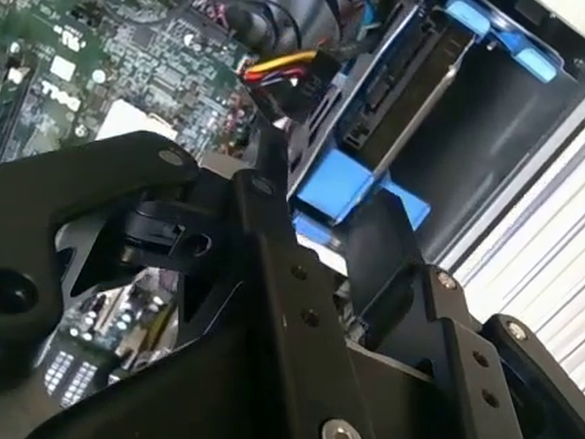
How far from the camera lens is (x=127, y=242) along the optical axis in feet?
0.33

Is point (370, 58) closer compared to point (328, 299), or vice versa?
point (328, 299)

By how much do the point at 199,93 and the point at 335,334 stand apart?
0.940 ft

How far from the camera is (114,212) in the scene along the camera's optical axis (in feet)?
0.30

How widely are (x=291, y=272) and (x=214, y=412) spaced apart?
27 millimetres

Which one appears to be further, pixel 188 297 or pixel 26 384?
pixel 188 297

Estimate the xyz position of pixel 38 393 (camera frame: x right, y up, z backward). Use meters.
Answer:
(-0.032, -0.022, -0.067)

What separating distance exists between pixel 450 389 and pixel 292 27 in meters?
0.28

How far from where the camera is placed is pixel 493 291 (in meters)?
0.42

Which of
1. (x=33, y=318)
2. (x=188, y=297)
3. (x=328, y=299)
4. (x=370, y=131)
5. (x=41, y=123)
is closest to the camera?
(x=33, y=318)

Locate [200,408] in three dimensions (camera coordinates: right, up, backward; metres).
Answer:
(-0.012, -0.024, -0.069)

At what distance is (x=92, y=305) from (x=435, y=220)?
287 millimetres

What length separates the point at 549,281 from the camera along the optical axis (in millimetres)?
418

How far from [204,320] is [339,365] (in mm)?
36

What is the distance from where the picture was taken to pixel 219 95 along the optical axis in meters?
0.34

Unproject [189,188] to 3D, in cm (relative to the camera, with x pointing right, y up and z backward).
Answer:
(-2.0, 0.6, -10.7)

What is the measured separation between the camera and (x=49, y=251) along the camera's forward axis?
0.07 meters

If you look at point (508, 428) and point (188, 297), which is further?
point (188, 297)

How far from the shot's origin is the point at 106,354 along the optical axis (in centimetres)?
44.0

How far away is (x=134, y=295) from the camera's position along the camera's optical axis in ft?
1.35

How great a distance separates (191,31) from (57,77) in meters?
0.09

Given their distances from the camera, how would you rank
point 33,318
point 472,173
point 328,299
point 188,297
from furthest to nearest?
point 472,173
point 188,297
point 328,299
point 33,318

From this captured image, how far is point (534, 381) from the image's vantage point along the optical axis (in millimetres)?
102
